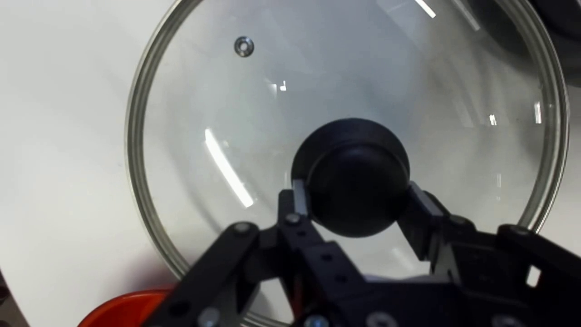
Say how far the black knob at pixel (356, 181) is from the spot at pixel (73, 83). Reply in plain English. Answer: Best guess: 23.4 cm.
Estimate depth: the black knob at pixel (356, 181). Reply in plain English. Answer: Roughly 15.1 cm from the viewpoint.
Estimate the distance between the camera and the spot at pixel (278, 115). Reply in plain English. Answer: Maybe 26.6 cm.
